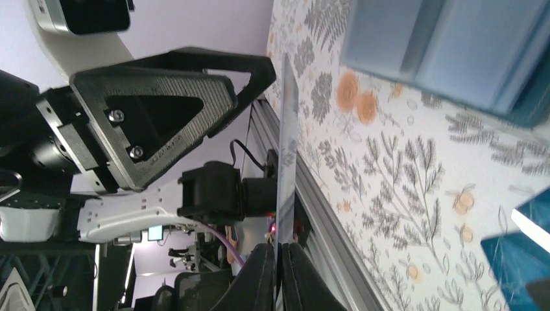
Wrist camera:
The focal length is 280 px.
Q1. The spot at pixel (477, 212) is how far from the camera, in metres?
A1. 0.157 m.

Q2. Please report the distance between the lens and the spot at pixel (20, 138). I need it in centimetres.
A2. 19.2 cm.

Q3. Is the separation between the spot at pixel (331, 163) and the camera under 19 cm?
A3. No.

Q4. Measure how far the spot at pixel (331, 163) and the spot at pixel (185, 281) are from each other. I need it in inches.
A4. 91.4 in.

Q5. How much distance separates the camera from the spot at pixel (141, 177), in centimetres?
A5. 15.1 cm.

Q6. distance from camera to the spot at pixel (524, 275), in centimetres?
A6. 13.3 cm.

